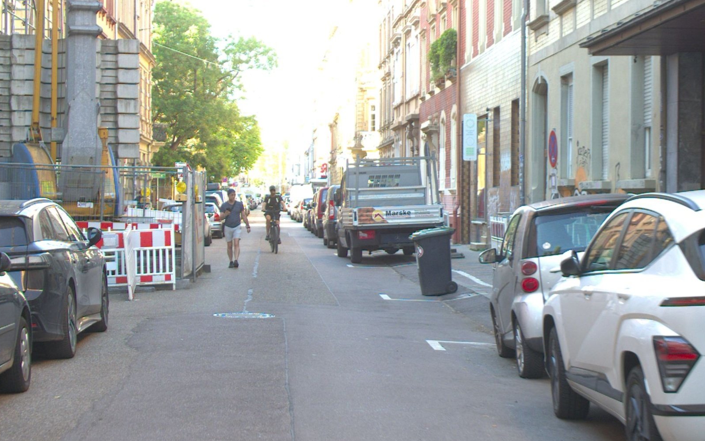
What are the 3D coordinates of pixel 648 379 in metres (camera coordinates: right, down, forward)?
(1.56, 0.84, 7.97)

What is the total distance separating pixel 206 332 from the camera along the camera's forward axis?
16.3 meters

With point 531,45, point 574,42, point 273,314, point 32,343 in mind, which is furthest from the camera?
point 531,45

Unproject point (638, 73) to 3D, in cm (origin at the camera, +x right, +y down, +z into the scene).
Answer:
(462, -235, 2437)

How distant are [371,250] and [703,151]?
15055 mm

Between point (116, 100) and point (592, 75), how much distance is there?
355 inches

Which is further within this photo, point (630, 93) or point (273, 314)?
point (630, 93)

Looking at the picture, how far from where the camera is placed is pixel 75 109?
1140 inches

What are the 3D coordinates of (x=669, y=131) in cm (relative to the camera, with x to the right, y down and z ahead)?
(469, -130, 2234)

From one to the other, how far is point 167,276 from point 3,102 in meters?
5.63

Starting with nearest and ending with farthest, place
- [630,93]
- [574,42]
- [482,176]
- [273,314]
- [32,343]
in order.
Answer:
1. [32,343]
2. [273,314]
3. [630,93]
4. [574,42]
5. [482,176]

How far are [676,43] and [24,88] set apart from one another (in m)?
13.4

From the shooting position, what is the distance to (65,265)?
1380 cm

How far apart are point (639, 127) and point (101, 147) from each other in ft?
30.5

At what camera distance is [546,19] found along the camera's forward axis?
109ft

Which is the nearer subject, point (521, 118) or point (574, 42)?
point (574, 42)

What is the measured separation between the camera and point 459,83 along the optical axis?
49.7 metres

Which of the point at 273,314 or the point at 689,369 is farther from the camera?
the point at 273,314

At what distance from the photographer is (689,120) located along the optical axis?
21101 mm

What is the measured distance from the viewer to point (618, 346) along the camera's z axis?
348 inches

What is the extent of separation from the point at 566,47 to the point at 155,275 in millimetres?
10673

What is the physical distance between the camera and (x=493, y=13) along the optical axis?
41785mm

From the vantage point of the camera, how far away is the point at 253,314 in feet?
61.3
